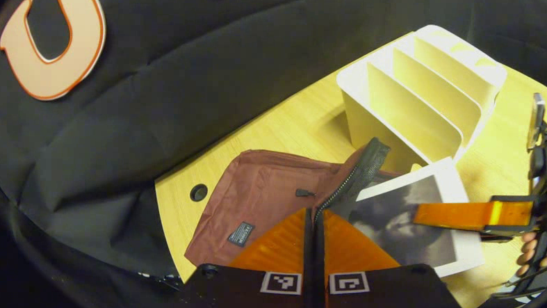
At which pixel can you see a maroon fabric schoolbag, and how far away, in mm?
(258, 199), 375 mm

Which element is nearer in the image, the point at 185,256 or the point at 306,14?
the point at 185,256

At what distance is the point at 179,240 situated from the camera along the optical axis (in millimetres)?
467

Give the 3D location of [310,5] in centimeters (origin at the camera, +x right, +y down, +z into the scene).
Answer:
(6.8, -35.2, 36.7)

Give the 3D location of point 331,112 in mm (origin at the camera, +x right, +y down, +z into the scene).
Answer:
(149, -122, 552)

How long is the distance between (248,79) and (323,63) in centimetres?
22.3

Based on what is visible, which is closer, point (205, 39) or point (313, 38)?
point (205, 39)

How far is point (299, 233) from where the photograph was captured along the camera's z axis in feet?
0.375

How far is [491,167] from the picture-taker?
0.297 m

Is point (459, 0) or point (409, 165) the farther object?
point (459, 0)

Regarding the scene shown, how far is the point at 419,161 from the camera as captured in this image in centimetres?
26.2

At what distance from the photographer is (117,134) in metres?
0.388

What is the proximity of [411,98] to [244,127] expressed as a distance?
0.435 m

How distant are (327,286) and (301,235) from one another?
0.147 ft

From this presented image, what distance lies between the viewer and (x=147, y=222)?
0.586 m

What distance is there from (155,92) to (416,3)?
86.4cm

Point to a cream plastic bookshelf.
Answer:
[418,91]

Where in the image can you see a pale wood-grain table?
(293, 120)

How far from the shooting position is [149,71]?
1.084 ft

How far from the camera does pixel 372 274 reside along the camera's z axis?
6.6 centimetres
